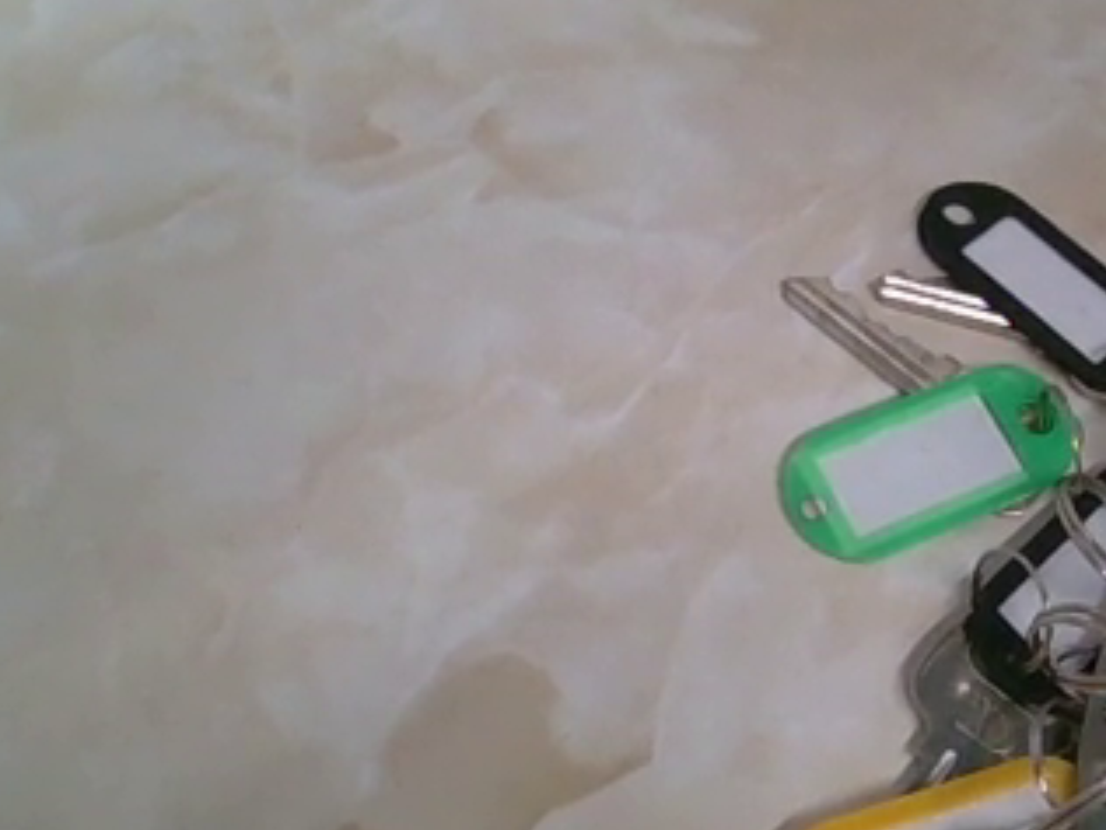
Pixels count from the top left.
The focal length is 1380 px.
required jaw opening for the green tag at (932, 457): 23 mm
the black tag at (1048, 274) distance from lens: 233 mm
depth to the table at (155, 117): 224 mm
the black tag at (1048, 274) distance from the green tag at (932, 457): 43 mm
